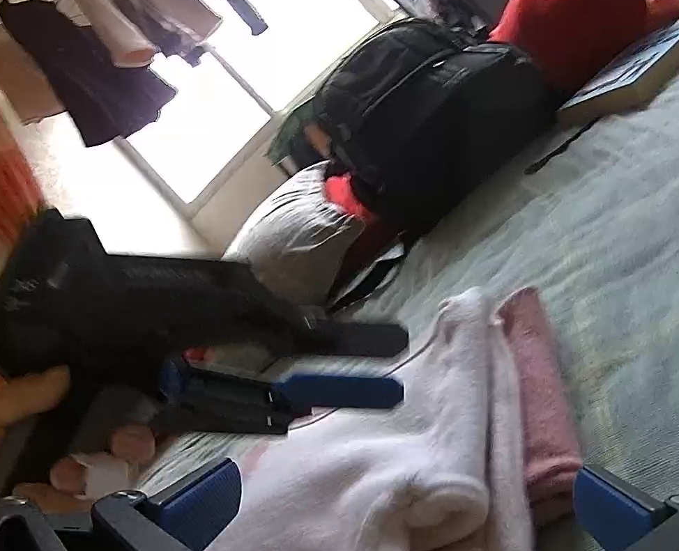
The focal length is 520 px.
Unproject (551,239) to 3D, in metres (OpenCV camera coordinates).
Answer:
(0.175, -0.033, 0.410)

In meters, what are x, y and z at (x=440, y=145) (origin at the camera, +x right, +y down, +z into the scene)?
(0.138, -0.186, 0.711)

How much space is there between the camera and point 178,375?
0.758ft

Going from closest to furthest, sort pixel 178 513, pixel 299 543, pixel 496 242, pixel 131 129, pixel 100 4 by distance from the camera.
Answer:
pixel 178 513 < pixel 299 543 < pixel 496 242 < pixel 100 4 < pixel 131 129

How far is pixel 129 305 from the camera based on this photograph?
0.631 ft

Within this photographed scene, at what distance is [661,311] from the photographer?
9.33 inches

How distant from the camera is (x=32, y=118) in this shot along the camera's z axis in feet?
6.00

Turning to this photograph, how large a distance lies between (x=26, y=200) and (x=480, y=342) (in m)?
2.07

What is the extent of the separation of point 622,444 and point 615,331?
0.268 ft

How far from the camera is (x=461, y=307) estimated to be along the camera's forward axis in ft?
0.98

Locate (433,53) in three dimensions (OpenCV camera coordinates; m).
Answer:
(0.138, -0.356, 0.765)

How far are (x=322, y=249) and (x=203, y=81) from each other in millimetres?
2262

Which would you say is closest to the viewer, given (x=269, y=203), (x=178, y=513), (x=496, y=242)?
(x=178, y=513)

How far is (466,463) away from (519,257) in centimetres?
27.6

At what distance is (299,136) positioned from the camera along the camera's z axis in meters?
2.06

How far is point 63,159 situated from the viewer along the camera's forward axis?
2443 millimetres

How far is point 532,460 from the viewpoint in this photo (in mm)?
206

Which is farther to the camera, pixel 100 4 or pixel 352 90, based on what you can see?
pixel 100 4

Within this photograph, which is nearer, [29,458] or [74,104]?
[29,458]

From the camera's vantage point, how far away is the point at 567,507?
0.19 m

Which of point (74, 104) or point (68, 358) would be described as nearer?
point (68, 358)

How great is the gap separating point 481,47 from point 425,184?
236mm
